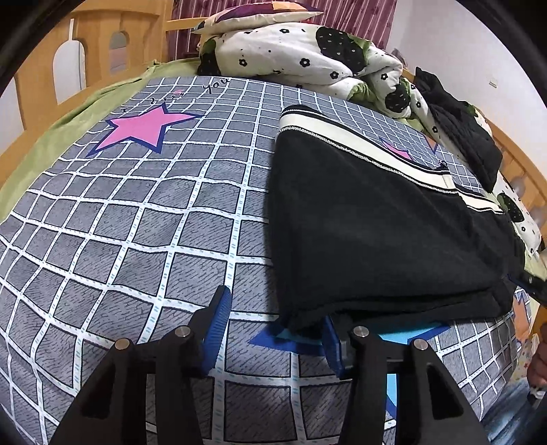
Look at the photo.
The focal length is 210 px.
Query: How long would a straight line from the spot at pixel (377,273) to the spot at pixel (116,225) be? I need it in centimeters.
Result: 18.9 centimeters
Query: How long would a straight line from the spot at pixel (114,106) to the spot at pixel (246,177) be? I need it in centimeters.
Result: 38.3 centimeters
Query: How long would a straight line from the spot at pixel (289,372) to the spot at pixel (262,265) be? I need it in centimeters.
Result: 7.0 centimeters
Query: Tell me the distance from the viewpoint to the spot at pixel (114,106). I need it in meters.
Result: 0.284 meters
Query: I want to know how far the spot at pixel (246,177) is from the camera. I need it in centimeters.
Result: 19.7 centimeters
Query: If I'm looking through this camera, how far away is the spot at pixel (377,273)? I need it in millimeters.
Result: 109 millimeters
